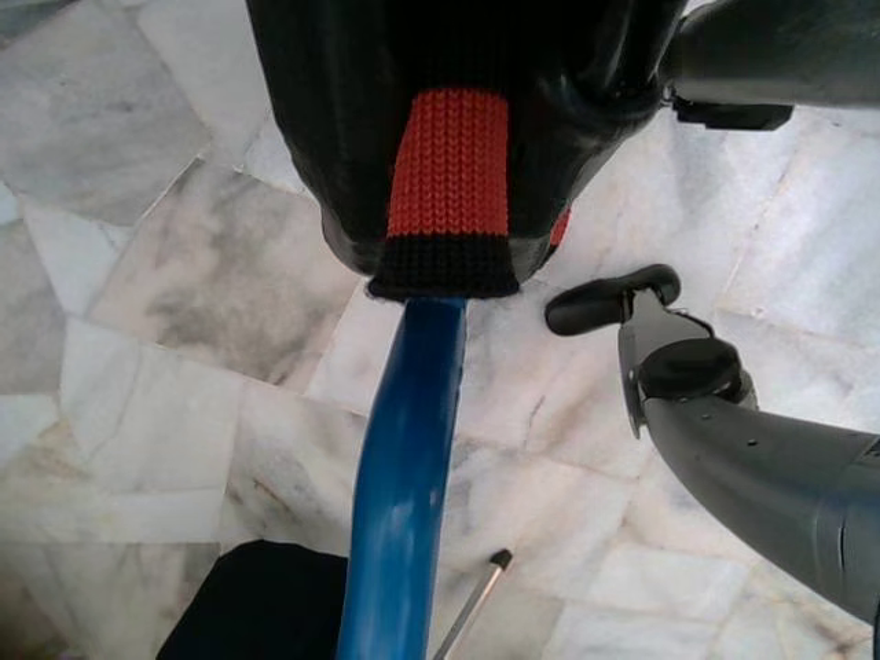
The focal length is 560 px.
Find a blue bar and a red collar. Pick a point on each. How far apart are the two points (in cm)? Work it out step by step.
Blue bar: at (398, 497), depth ≈ 6.7 cm
Red collar: at (448, 186), depth ≈ 5.7 cm
Difference across the image ≈ 3.5 cm
Depth difference = 6.7 - 5.7 = 1.0 cm
Straight-line distance = sqrt(difference across the image^2 + depth difference^2) = sqrt(3.5^2 + 1.0^2) = 3.6 cm
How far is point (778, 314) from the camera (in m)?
0.769
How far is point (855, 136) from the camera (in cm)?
68.5
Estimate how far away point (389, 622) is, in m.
0.071
